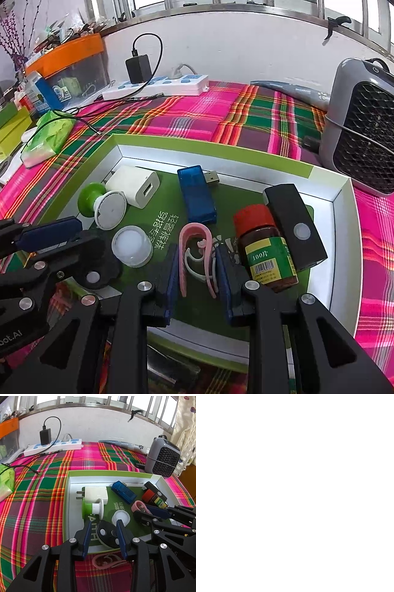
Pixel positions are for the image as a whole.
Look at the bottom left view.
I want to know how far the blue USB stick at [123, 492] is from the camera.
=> 17.6 centimetres
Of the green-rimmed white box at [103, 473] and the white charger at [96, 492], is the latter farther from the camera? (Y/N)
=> N
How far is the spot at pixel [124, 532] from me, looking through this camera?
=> 8.7 centimetres
